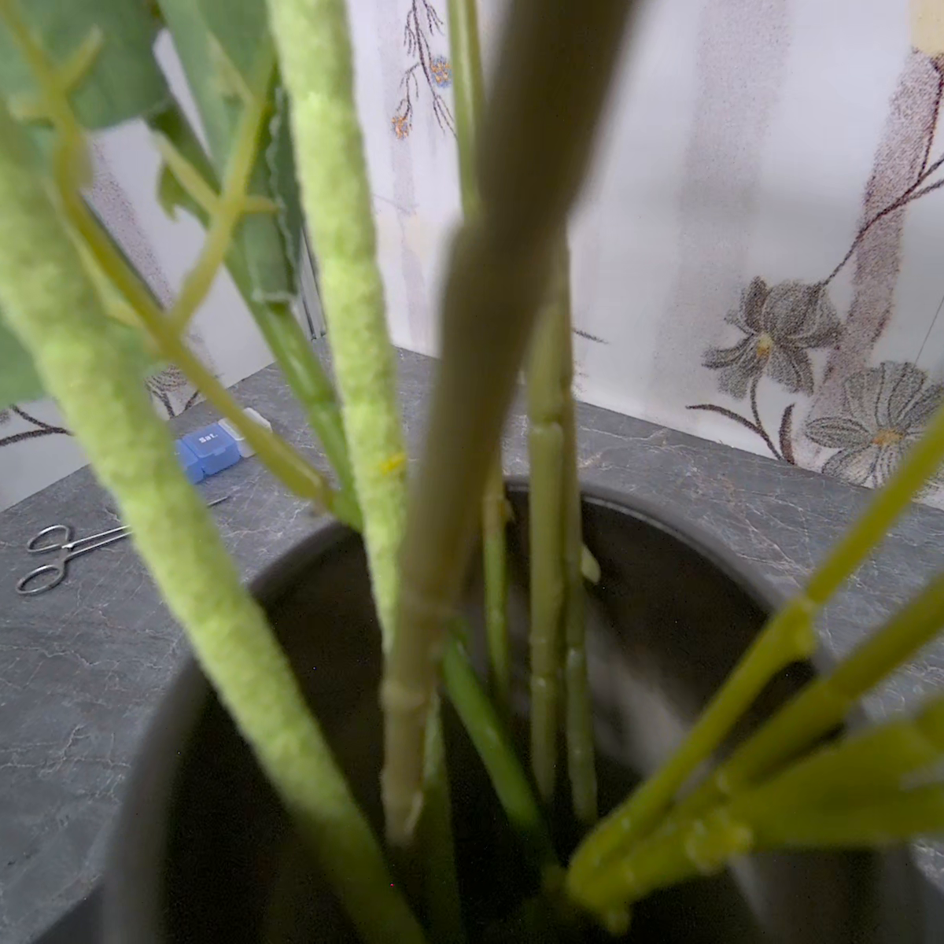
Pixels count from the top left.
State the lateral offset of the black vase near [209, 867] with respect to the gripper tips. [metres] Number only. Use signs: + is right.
-0.039
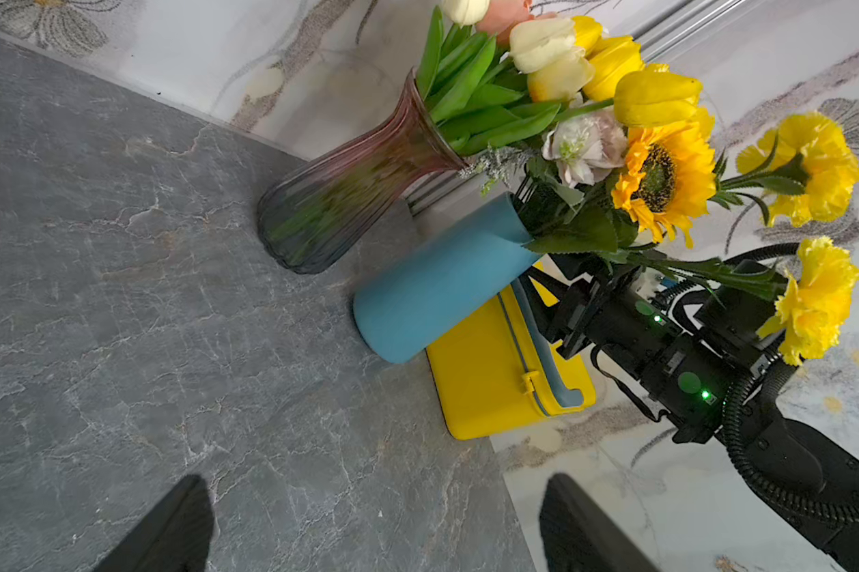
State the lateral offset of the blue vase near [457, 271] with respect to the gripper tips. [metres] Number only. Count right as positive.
0.086
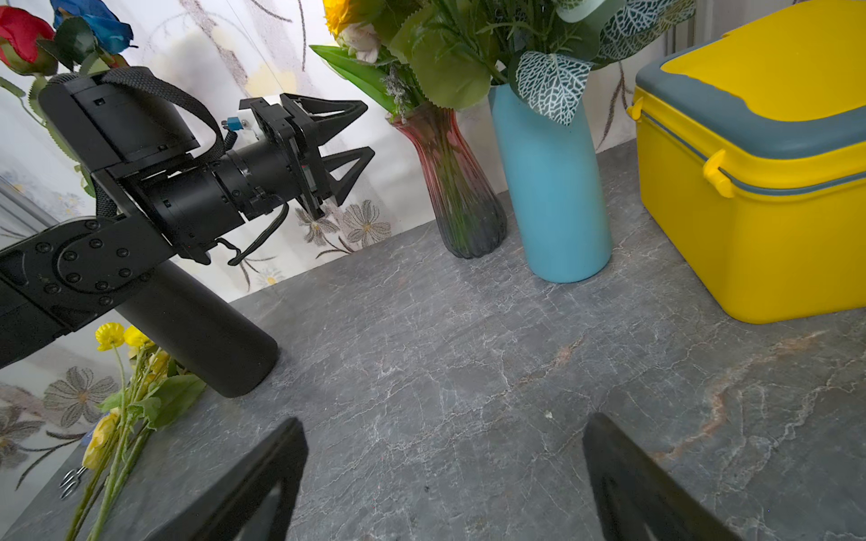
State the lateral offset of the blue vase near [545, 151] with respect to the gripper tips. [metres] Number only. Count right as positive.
0.093
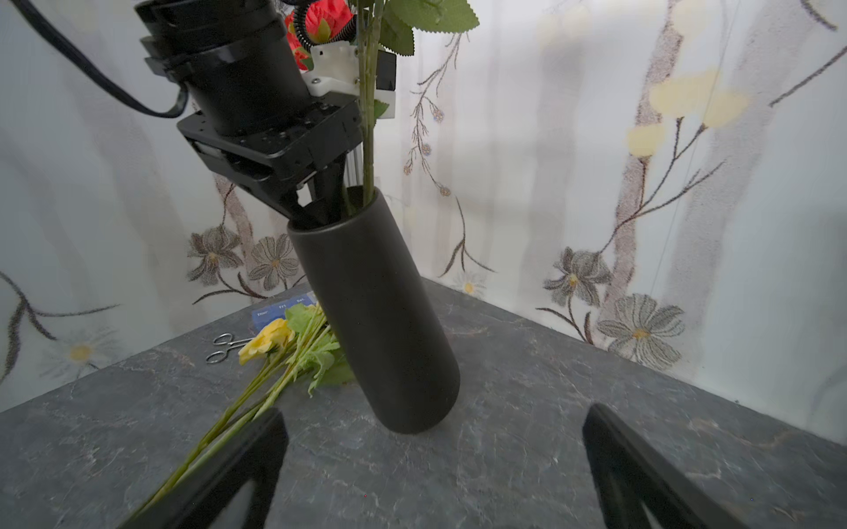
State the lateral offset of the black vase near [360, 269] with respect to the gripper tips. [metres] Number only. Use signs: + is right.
-0.051
